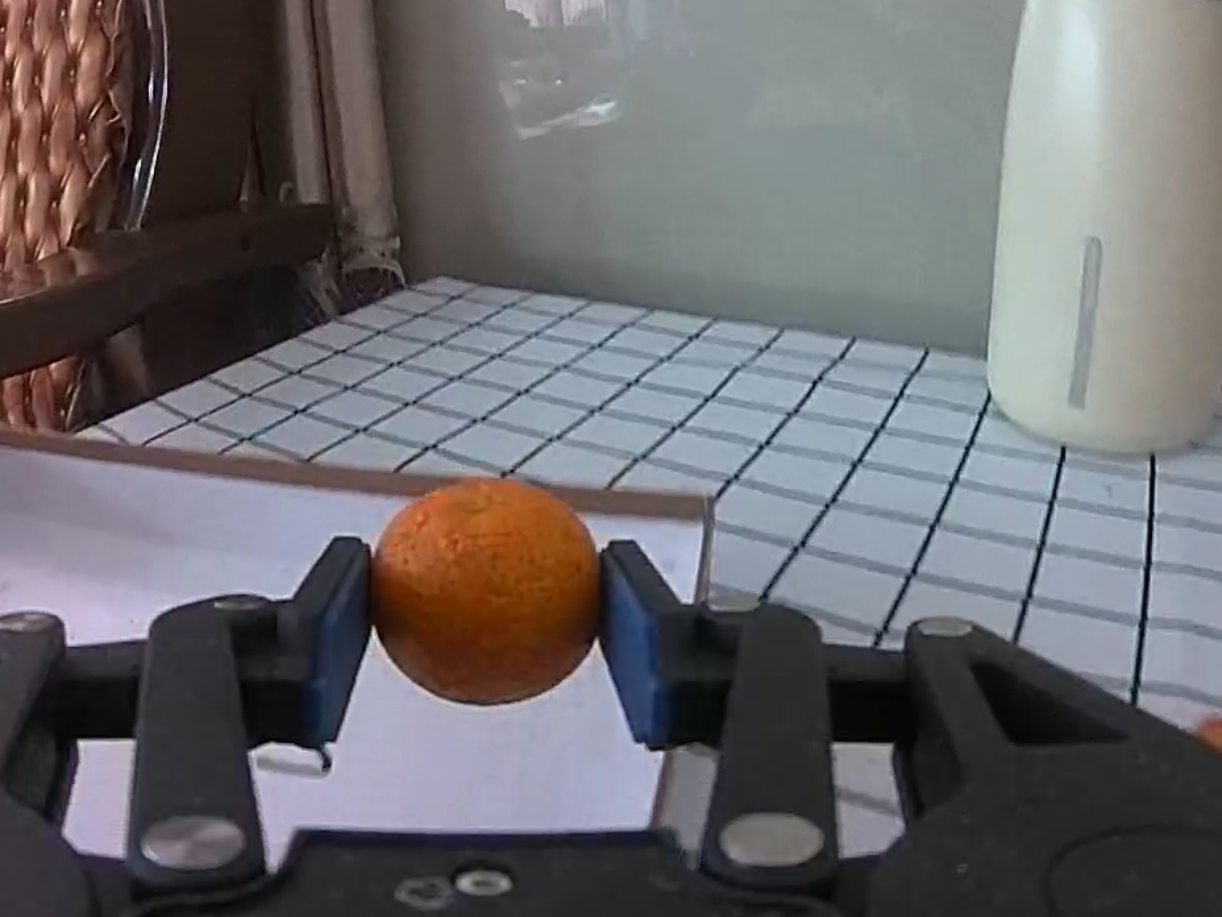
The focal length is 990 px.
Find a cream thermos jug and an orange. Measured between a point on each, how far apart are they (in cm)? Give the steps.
Cream thermos jug: pixel (1127, 133), depth ≈ 36.4 cm
Orange: pixel (483, 579), depth ≈ 12.4 cm
Offset across the image ≈ 30.7 cm
Depth offset = 36.4 - 12.4 = 24.0 cm
Straight-line distance = sqrt(offset across the image^2 + depth offset^2) = sqrt(30.7^2 + 24.0^2) = 39.0 cm
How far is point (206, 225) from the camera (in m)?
0.68
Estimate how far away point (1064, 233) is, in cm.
39.5
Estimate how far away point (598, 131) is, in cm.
69.1
